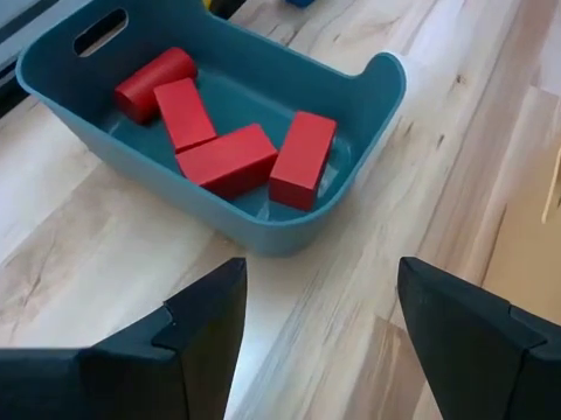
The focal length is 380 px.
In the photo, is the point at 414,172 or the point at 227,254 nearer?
the point at 227,254

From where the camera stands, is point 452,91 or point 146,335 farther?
point 452,91

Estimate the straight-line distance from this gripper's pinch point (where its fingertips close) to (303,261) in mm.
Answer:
142

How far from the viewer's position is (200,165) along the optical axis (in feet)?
0.799

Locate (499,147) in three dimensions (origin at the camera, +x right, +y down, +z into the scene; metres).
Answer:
(0.177, -0.051, 0.302)

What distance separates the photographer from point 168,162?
0.279 metres

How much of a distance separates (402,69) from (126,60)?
196mm

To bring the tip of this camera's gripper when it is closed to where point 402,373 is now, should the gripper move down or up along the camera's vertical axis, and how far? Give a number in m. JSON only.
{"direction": "down", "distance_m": 0.076}

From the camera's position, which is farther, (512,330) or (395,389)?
(395,389)

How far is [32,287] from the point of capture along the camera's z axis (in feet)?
0.770

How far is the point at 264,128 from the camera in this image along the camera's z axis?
297mm

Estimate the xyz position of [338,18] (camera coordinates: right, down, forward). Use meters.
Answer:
(0.057, -0.190, 0.372)

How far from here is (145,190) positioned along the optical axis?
0.271m

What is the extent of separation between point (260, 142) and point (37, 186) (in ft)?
0.530

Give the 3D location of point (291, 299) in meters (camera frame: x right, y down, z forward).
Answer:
(0.007, 0.056, 0.238)

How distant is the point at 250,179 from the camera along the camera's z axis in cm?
25.7

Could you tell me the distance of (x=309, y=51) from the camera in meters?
0.347

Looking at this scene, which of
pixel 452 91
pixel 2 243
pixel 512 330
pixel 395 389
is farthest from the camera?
pixel 452 91

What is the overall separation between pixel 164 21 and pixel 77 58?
7.3 centimetres

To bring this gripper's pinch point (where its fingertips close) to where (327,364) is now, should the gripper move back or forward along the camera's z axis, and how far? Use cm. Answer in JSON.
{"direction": "forward", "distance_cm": 11.1}

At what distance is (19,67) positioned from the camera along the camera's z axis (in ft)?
0.689

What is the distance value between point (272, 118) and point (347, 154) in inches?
2.63

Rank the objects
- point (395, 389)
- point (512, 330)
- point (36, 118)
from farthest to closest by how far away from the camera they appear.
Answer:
point (36, 118) → point (395, 389) → point (512, 330)

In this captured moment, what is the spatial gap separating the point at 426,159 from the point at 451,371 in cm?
24.1

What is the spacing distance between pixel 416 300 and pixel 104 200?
0.236m

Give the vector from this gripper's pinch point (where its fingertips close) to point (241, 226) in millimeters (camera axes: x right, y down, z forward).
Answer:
(-32, -11, 86)

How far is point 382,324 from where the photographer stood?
0.762ft
